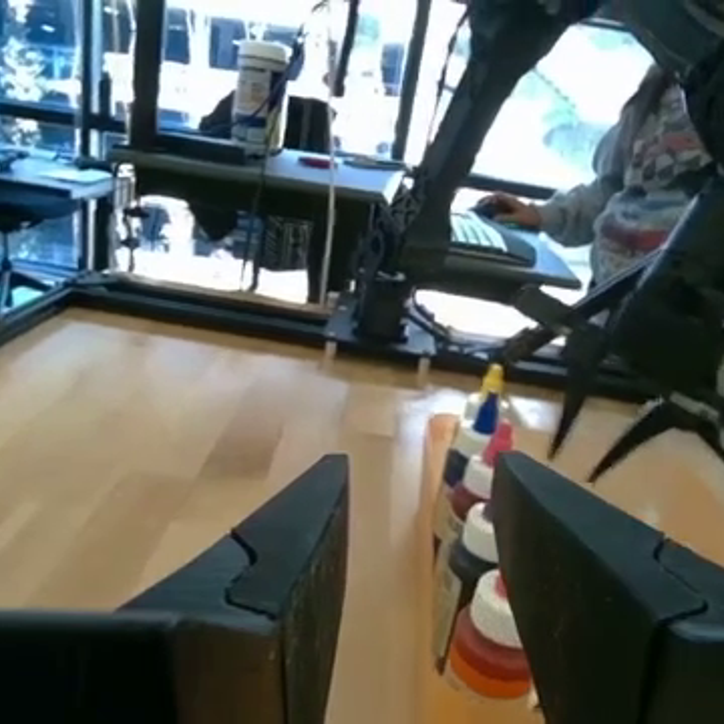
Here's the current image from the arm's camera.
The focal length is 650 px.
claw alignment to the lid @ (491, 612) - 0.05 m right, 0.12 m down
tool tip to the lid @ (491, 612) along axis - 0.10 m
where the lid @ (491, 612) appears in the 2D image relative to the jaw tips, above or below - below
